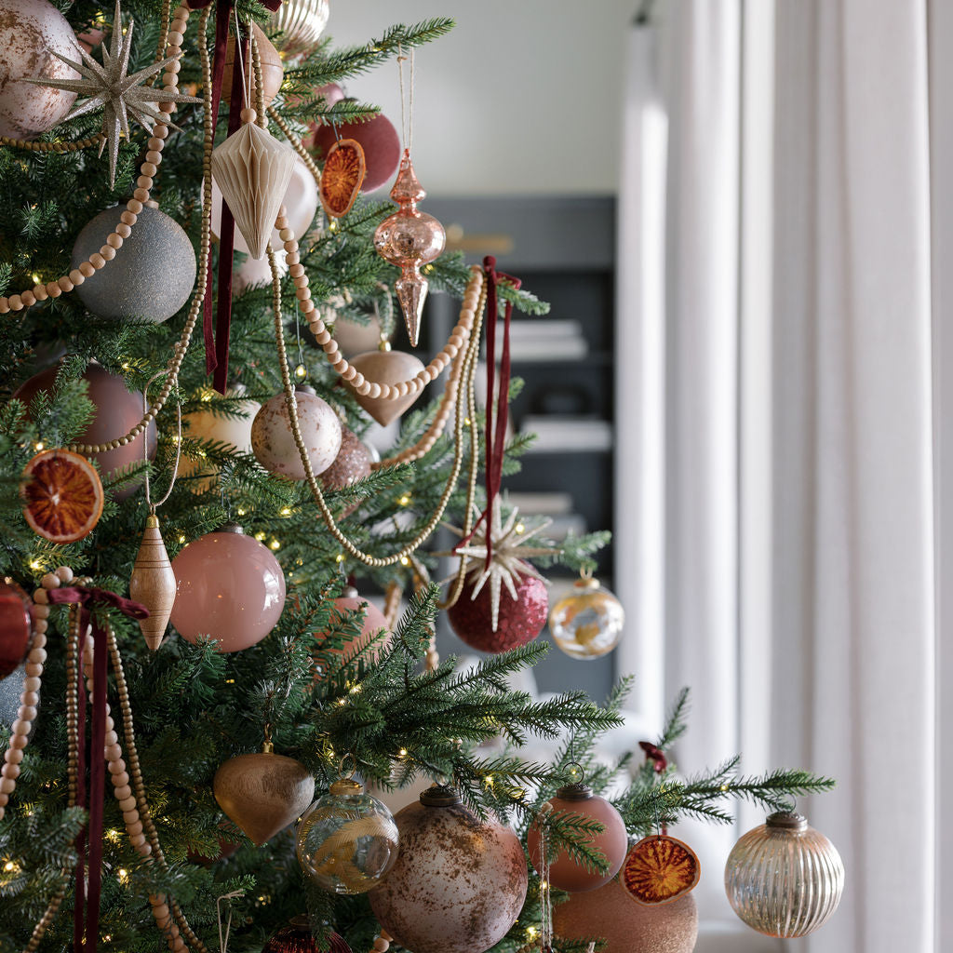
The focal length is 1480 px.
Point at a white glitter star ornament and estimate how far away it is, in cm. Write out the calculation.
Location: (502, 556)
Edges: (492, 630), (515, 507)
Size in the image = sqrt((515 - 492)^2 + (630 - 507)^2) = 125 px
Real size: about 10.0 cm
Distance = focal length * real size / size in the image = 1480 * 10.0 / 125 = 118.4 cm
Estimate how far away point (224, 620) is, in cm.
97.0
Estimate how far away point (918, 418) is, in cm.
126.2
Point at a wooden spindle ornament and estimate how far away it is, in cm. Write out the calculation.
Location: (154, 583)
Edges: (151, 514), (154, 650)
Size in the image = sqrt((154 - 151)^2 + (650 - 514)^2) = 136 px
Real size: about 8.4 cm
Distance = focal length * real size / size in the image = 1480 * 8.4 / 136 = 91.4 cm
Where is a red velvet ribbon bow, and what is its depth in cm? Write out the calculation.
Location: (503, 400)
Edges: (486, 566), (494, 261)
Size in the image = sqrt((494 - 486)^2 + (566 - 261)^2) = 305 px
Real size: about 24.1 cm
Distance = focal length * real size / size in the image = 1480 * 24.1 / 305 = 116.9 cm
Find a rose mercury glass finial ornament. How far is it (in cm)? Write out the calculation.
Location: (409, 245)
Edges: (406, 150), (413, 346)
Size in the image = sqrt((413 - 406)^2 + (346 - 150)^2) = 196 px
Real size: about 14.2 cm
Distance = focal length * real size / size in the image = 1480 * 14.2 / 196 = 107.2 cm
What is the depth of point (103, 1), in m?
1.049
